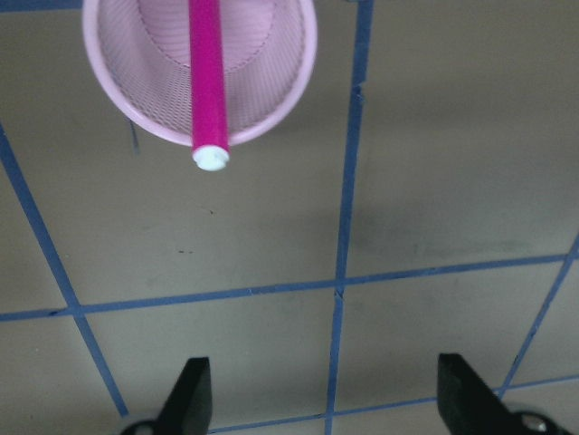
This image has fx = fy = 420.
(1) Between pixel (430, 387) and pixel (314, 123), how far is it in cm? A rough figure will do. Say it as you would aloud.
Solution: Forty centimetres
(2) Distance of pixel (430, 387) from the lens in cm? A rough figure will do. Say it as you would aloud.
Solution: Fifty-four centimetres
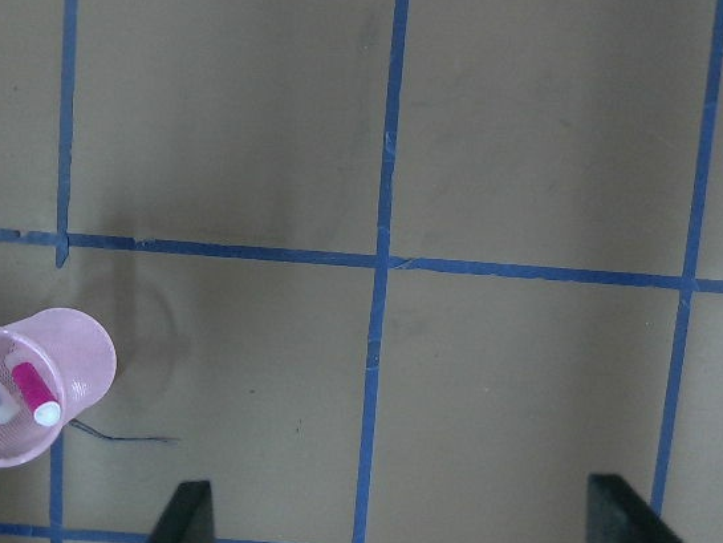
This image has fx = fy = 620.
(3) Between pixel (706, 201) and pixel (362, 478), how far is it in cm? A rough figure will do. Say it as you would aloud.
Solution: Thirty-four centimetres
(4) Distance of pixel (706, 201) from the lens in cm? A rough figure will do. Say it as you would aloud.
Solution: Forty-eight centimetres
